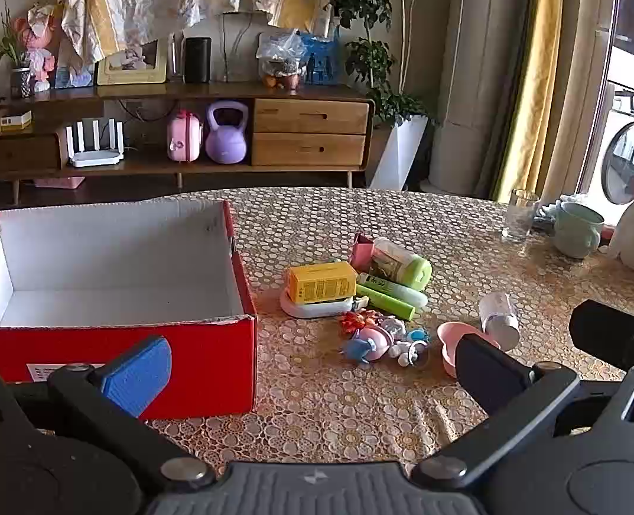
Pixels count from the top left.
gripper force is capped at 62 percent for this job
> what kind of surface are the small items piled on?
a table with a flowery patterned cover
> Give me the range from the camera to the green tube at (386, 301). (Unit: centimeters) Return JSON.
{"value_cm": 51.0}
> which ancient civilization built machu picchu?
the inca built machu picchu.
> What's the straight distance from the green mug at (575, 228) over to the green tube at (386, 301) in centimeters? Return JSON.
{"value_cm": 39.2}
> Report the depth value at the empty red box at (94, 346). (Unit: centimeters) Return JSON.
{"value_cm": 28.0}
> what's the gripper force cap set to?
it's capped at 62 percent.
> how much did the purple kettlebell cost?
can't tell from the photo
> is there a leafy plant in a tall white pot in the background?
yes, there's one by the wooden cabinet.
